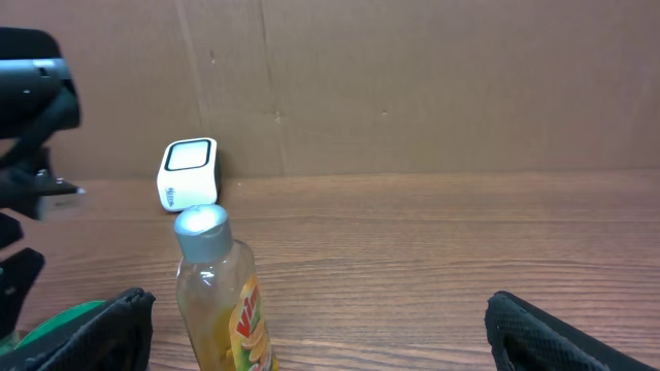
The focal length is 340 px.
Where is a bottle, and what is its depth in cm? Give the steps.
Location: (219, 297)
Endpoints: (177, 301), (257, 283)
Span in the image = √((257 − 177)² + (301 − 283)²) = 82 px
True span ≈ 4.9 cm
Depth = focal length × true span ÷ span in the image = 340 × 4.9 ÷ 82 = 20.3 cm
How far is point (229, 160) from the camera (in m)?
0.665
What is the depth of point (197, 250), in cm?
19.5
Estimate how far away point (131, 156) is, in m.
0.690
